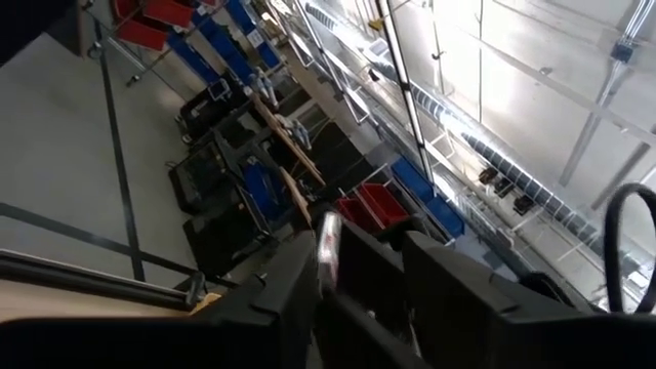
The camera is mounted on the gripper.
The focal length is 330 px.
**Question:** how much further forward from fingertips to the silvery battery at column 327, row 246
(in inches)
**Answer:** approximately 0.6 in

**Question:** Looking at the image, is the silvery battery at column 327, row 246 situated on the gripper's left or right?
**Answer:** left

